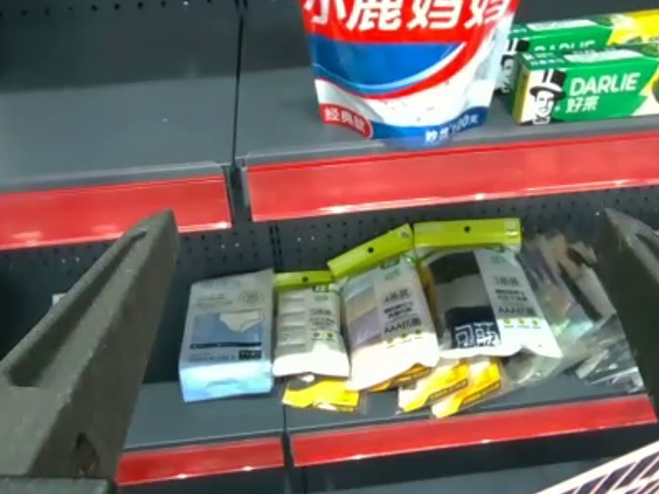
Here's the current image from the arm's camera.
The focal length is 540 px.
camera-to-pixel column 458, row 481 distance ... 94.7 cm
distance from camera to pixel column 327, row 356 ... 71.5 cm
pixel column 365, row 199 depth (from camera) ... 38.1 cm
farther from camera (pixel column 53, row 365 vs pixel column 357, row 55) ... pixel column 357, row 55
pixel column 141, row 96 depth value ... 46.4 cm
measured depth of pixel column 367, row 14 ... 32.7 cm
measured distance pixel column 53, row 365 to pixel column 365, row 199 ... 30.8 cm
